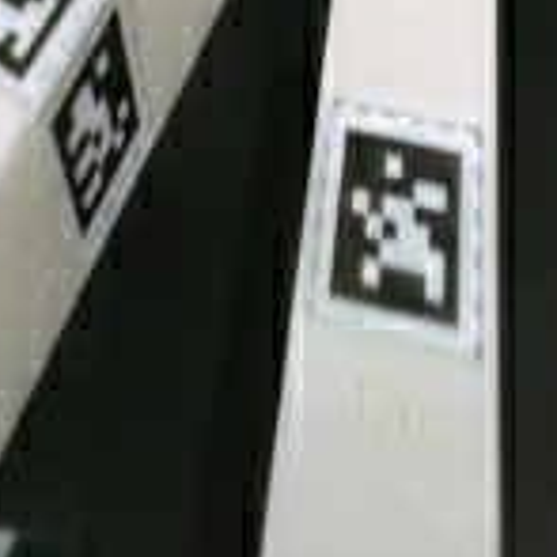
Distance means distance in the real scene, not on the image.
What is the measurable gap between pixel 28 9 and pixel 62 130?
0.57 inches

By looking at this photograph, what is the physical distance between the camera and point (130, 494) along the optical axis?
11.3 centimetres

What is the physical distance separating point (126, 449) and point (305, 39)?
0.07m

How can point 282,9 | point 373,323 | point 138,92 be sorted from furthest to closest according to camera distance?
point 282,9 → point 138,92 → point 373,323

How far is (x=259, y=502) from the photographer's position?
0.11 metres

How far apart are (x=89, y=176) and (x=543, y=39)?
0.11 meters

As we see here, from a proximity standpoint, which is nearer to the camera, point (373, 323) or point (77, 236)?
point (373, 323)

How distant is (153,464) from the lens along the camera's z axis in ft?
0.38

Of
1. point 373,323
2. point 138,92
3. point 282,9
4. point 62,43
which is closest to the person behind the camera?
point 373,323

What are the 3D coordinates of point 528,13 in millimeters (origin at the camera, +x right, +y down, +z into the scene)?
(64, -38, 151)

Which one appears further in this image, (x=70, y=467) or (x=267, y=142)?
(x=267, y=142)

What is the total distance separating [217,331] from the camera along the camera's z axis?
0.12m

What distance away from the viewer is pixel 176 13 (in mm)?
138

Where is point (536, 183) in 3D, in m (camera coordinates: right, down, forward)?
(0.058, -0.012, 0.133)

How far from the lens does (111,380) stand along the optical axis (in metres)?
0.12

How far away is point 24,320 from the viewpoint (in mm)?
114

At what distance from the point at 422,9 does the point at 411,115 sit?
0.053 feet

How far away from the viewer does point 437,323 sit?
8.7 cm

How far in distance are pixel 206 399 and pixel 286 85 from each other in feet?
0.17

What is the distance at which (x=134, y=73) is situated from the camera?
12.8 centimetres

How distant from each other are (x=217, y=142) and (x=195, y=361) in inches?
1.32

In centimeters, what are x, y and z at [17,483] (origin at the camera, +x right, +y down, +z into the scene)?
(-4.8, 2.1, 11.5)

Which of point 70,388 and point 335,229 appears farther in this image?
point 70,388
